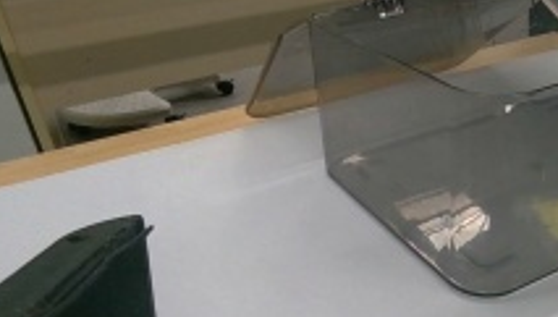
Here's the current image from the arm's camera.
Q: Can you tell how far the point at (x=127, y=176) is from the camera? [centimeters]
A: 39.7 centimeters
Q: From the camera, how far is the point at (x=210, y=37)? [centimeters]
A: 147.5 centimeters
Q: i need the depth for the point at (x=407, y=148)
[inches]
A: 10.0 inches
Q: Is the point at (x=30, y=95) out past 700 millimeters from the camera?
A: yes
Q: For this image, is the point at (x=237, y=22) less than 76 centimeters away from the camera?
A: no
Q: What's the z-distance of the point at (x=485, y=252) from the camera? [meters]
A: 0.230 meters
